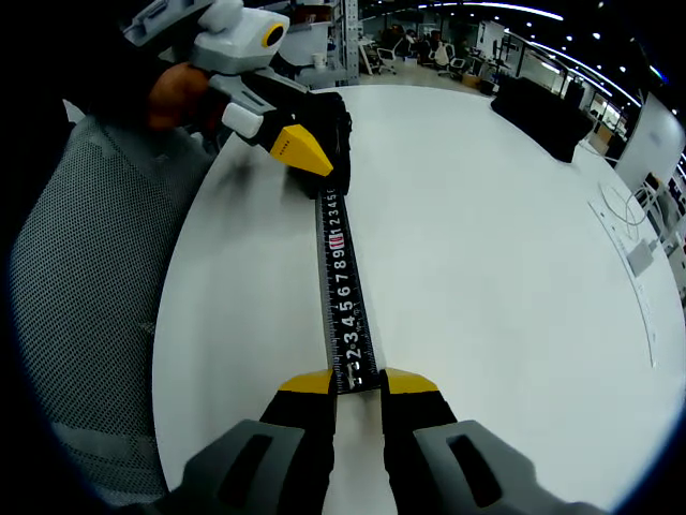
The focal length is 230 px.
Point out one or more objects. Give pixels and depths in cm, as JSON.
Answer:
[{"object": "case", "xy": [327, 133], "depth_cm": 15.9}]

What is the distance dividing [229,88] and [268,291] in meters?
0.17

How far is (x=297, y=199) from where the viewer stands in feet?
0.67

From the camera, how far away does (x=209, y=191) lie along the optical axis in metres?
0.23

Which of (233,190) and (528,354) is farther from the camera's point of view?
(233,190)

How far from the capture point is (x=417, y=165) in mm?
226

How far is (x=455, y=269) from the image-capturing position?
0.16 m

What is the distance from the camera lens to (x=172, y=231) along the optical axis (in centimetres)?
20.8

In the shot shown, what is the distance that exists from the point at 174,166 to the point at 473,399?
1.265 feet

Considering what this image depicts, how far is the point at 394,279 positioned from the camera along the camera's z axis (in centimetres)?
15.5

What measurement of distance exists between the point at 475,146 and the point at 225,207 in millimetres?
328

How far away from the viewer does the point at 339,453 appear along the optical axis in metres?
0.10

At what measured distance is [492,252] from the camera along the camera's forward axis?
0.536 feet

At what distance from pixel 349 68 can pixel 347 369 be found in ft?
3.46

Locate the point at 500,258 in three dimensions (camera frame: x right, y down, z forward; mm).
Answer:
(123, -5, 160)

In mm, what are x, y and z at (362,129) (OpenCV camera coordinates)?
(16, -187, 278)

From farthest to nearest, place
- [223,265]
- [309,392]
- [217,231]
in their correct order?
[217,231] → [223,265] → [309,392]

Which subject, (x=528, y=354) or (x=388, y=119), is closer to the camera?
(x=528, y=354)
